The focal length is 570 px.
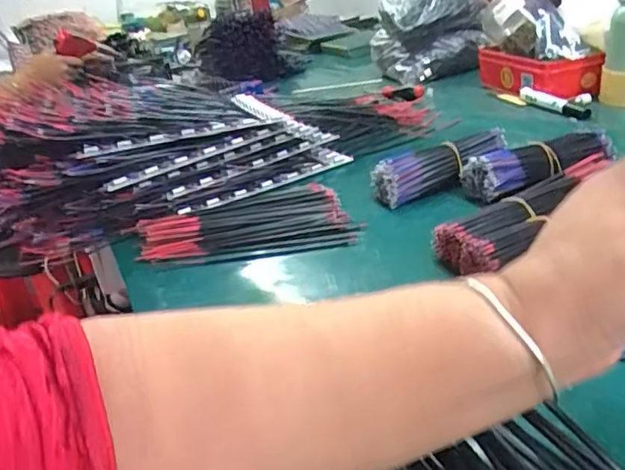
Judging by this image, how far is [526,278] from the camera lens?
0.246m

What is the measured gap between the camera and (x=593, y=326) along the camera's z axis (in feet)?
0.783

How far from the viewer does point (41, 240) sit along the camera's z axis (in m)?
0.610

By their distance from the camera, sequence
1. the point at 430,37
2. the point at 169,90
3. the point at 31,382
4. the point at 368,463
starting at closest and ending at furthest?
the point at 31,382 < the point at 368,463 < the point at 169,90 < the point at 430,37

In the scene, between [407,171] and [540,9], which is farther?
[540,9]

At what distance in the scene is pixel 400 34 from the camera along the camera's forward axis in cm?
113.3

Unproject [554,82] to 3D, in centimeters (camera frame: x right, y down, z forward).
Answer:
(35.5, -22.3, 83.8)

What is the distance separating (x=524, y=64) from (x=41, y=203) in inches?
27.70

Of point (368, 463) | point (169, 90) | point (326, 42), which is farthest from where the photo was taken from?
point (326, 42)

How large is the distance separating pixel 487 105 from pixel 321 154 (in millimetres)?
298

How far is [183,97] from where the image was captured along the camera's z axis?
740mm

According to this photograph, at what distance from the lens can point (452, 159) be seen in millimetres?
616

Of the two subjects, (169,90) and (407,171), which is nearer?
(407,171)

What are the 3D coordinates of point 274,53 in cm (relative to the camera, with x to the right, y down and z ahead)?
(-8.9, -42.8, 134.7)

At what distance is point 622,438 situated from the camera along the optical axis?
306 millimetres

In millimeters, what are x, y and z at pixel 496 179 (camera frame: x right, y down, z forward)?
(183, -56, 570)

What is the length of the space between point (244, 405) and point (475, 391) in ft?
0.324

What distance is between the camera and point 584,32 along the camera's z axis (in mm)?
866

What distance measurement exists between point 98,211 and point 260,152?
0.659 feet

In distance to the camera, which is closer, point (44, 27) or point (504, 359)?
point (504, 359)

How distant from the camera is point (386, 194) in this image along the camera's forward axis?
0.605 m

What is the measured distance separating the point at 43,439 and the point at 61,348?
0.038 meters

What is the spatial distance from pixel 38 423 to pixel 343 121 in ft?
2.011
